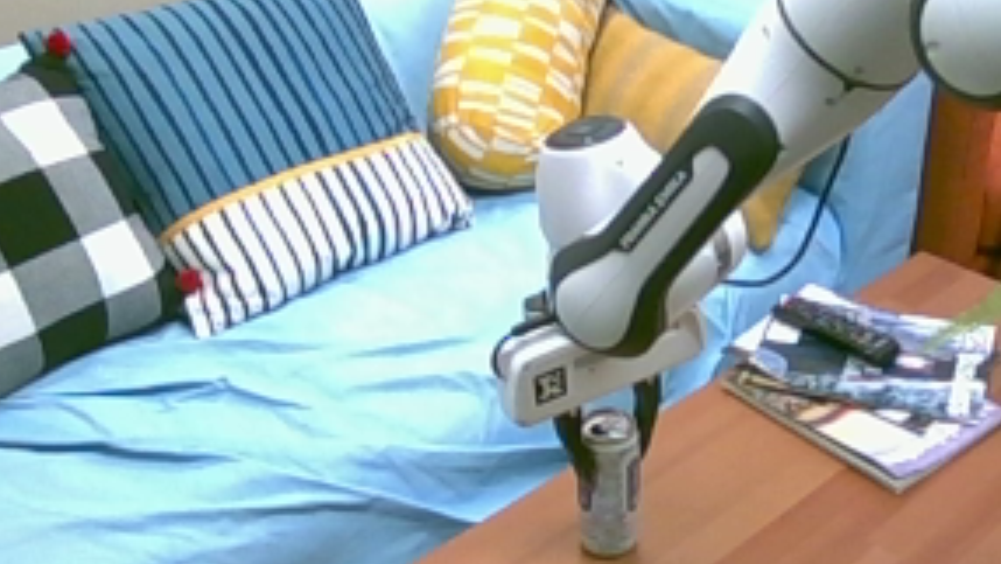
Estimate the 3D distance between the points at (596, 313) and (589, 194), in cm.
12.3
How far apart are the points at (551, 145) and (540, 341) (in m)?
0.17
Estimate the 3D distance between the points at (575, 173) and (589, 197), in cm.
2.3
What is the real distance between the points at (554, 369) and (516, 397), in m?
0.04
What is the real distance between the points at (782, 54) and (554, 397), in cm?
41.8
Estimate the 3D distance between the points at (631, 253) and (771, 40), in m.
0.18
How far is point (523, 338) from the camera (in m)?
1.18
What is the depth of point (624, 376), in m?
1.25
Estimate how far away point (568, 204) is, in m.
1.11
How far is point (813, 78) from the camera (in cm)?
90.0
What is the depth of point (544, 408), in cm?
121.2
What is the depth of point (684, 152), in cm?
94.1
